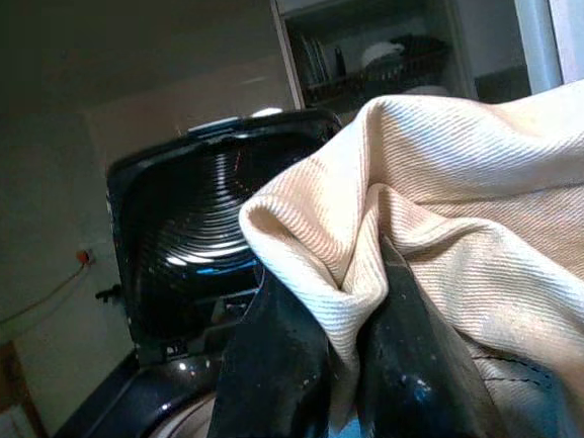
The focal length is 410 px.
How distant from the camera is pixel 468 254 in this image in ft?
0.27

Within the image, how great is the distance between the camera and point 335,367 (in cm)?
6.6

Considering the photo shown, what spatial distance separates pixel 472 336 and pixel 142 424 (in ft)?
2.02

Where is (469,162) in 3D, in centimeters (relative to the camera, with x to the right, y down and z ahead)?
(3.5, -1.1, 8.1)

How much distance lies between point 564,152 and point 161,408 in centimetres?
65.2

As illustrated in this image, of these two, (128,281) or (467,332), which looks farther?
(128,281)

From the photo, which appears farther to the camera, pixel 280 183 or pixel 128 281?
pixel 128 281

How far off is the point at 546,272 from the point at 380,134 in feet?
0.13

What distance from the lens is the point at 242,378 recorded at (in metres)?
0.06

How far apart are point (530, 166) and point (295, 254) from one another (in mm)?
50

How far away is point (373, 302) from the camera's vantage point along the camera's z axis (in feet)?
0.21

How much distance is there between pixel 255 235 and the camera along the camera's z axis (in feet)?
0.22

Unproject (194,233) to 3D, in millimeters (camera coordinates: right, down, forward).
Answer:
(-161, 24, 687)

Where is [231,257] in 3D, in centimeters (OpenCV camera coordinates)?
(-10.0, 6.4, 68.3)

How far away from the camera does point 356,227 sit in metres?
0.07

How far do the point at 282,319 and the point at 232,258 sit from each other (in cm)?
63.0

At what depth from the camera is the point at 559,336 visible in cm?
6.6

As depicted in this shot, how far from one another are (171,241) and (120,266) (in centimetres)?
8.9

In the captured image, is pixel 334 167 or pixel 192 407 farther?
pixel 192 407

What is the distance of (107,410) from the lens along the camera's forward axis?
1.859 feet

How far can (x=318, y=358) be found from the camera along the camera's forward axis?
59 millimetres
